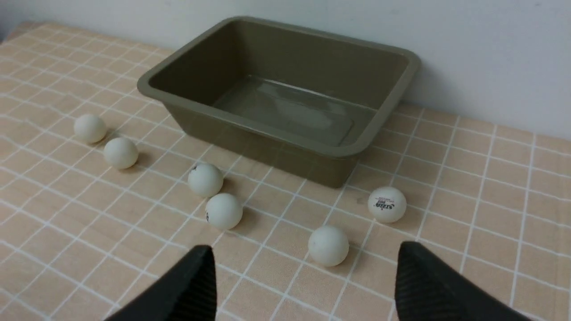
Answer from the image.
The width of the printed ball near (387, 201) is 4 cm.
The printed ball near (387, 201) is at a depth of 42 cm.
